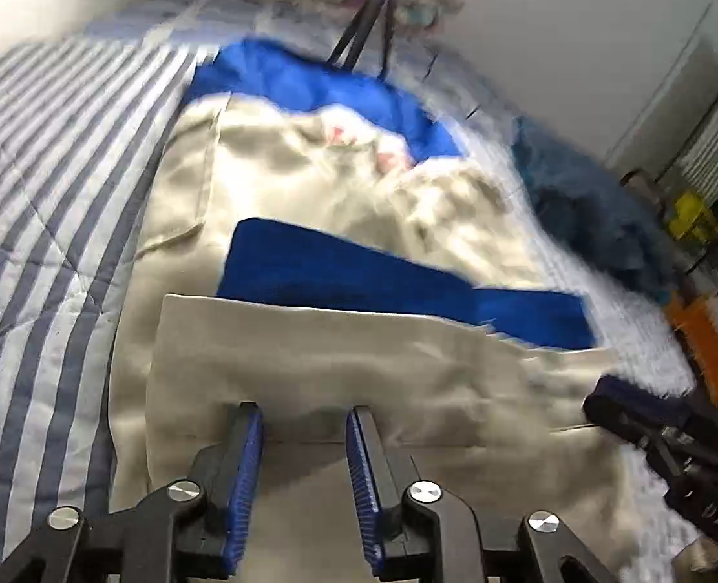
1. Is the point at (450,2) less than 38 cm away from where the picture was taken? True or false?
false
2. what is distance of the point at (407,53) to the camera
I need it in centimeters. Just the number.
88.8
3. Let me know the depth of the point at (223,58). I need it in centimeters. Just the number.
32.7
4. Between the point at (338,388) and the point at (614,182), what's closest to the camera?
point at (338,388)
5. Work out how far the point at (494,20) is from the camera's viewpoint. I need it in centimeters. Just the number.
135.7
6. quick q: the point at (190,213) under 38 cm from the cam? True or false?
true
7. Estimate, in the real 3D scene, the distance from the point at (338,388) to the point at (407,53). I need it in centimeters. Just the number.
101.1
